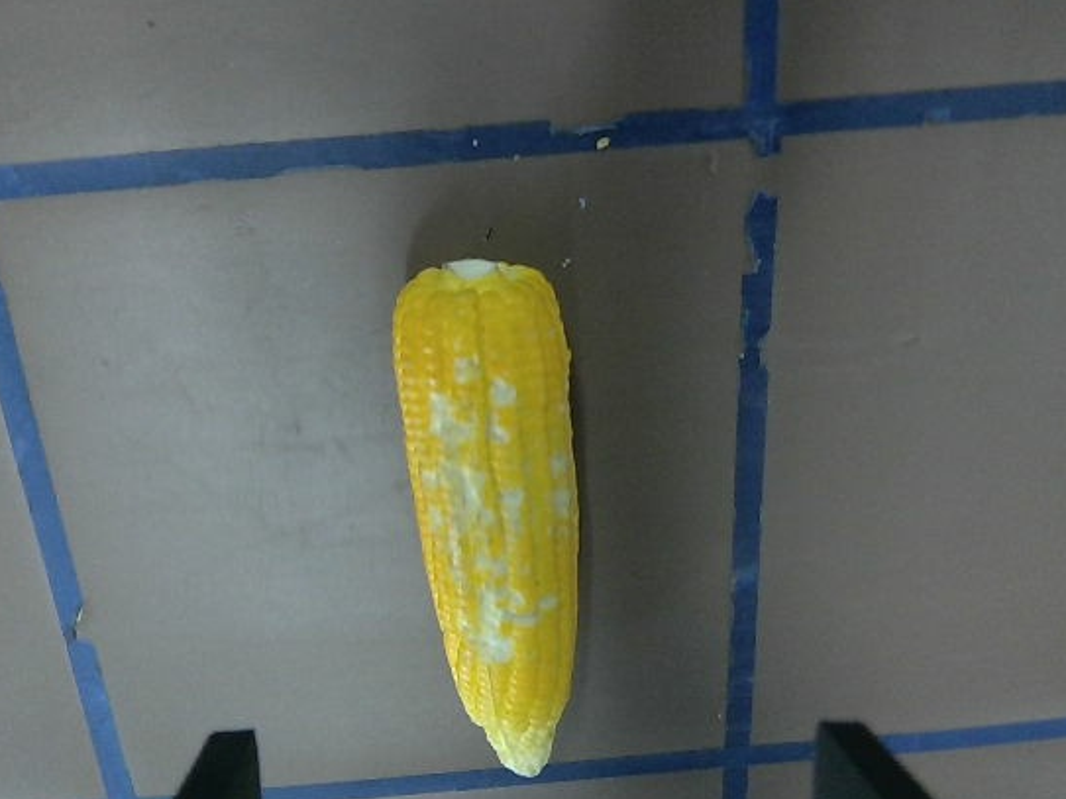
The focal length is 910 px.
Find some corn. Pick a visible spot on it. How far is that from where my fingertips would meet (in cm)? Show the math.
Where the fingertips would meet: pixel (529, 746), depth ~ 16.0 cm
Corn: pixel (481, 358), depth ~ 26.6 cm
Forward = object depth - fingertip depth = 26.6 - 16.0 = 10.6 cm
Right of the fingertips ~ -0.6 cm
Down from the fingertips ~ -7.6 cm
Distance = sqrt(forward**2 + right**2 + down**2) = sqrt(10.6**2 + (-0.6)**2 + (-7.6)**2) = 13.1 cm
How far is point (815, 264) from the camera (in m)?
0.313
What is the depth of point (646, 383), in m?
0.327
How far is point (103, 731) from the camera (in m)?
0.380
